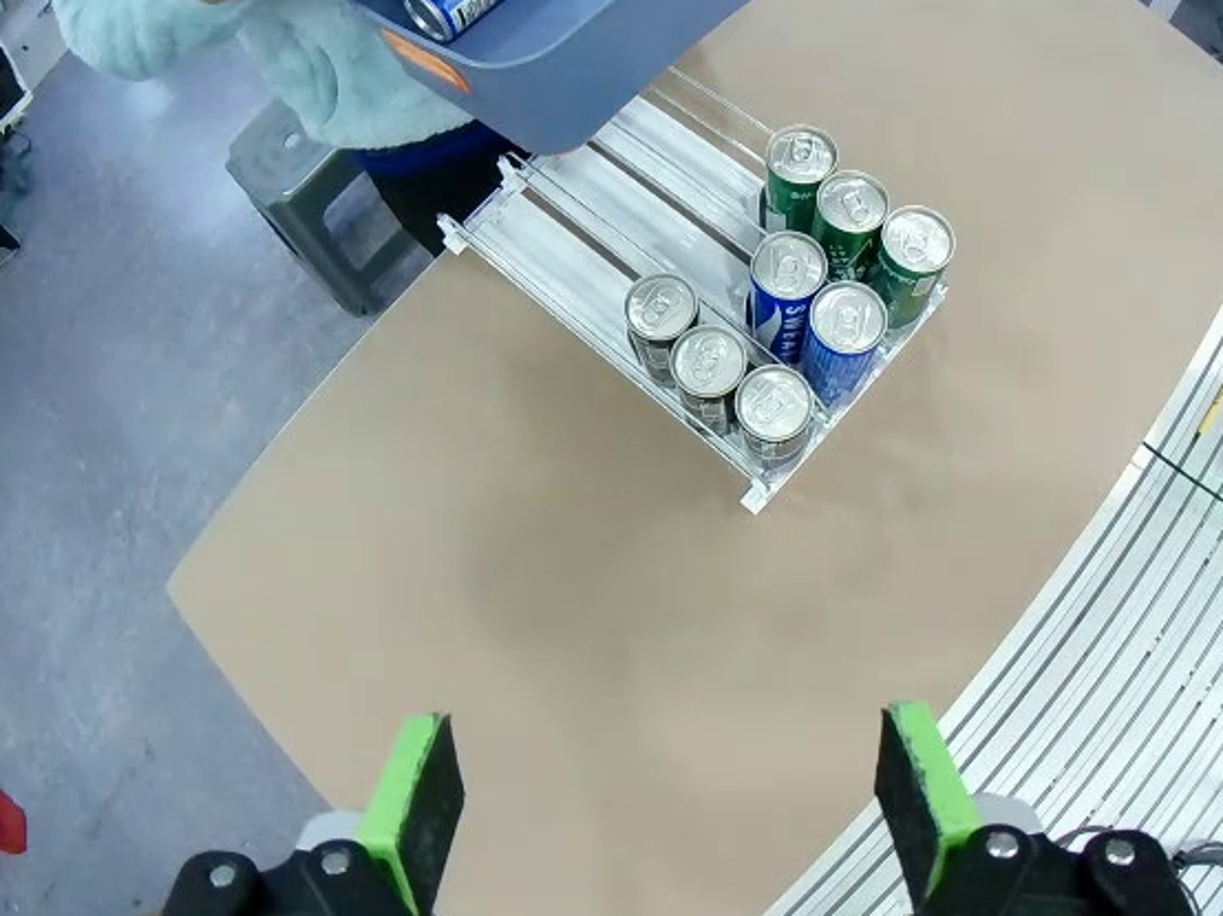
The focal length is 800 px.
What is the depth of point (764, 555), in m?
0.62
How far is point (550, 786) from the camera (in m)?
0.60
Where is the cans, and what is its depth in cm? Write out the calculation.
Pixel: (787, 305)
Opposite edges: (751, 283), (809, 303)
Size in the image = sqrt((809 - 751)^2 + (303 - 283)^2) = 61 px
Physical size: about 4.1 cm
Depth = focal length * physical size / size in the image = 800 * 4.1 / 61 = 53.8 cm
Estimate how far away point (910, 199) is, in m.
0.67
